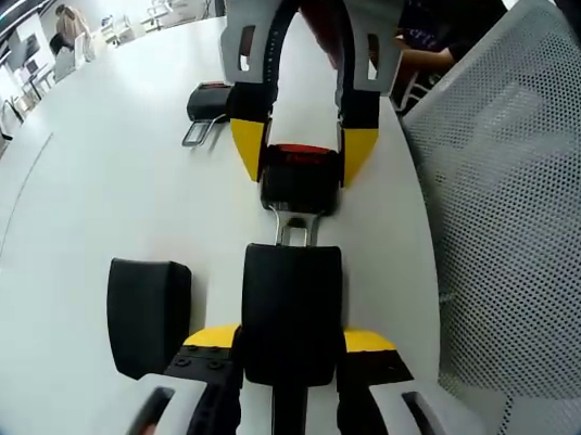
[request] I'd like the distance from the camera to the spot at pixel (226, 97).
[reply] 176 mm
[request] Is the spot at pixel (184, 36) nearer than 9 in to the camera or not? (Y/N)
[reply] N
